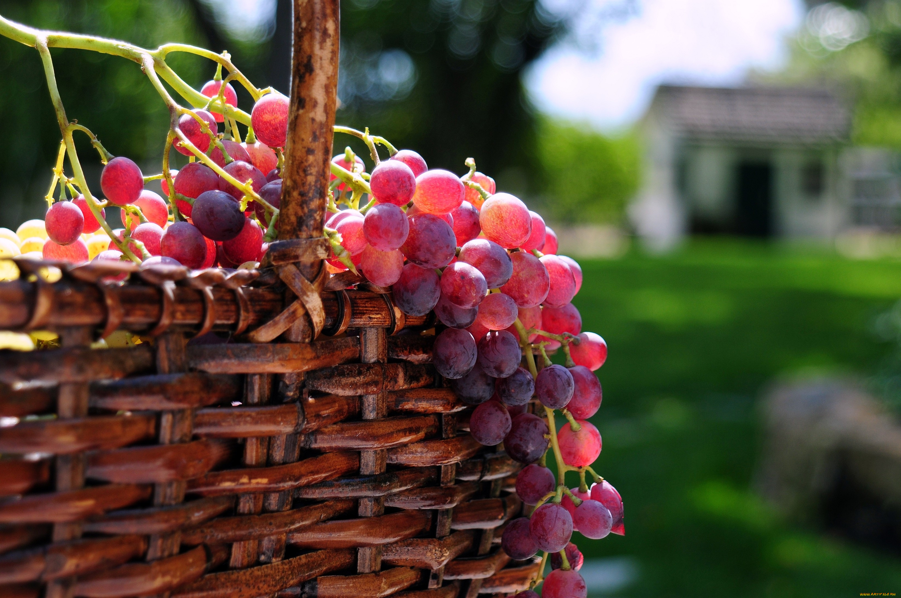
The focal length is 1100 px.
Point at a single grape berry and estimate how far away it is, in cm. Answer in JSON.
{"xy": [270, 119], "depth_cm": 42.7}
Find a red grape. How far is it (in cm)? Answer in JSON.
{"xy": [429, 241], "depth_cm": 39.4}
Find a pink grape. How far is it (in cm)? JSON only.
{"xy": [488, 260], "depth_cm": 40.5}
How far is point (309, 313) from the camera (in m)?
0.368
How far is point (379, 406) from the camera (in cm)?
39.4
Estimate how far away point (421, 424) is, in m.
0.404
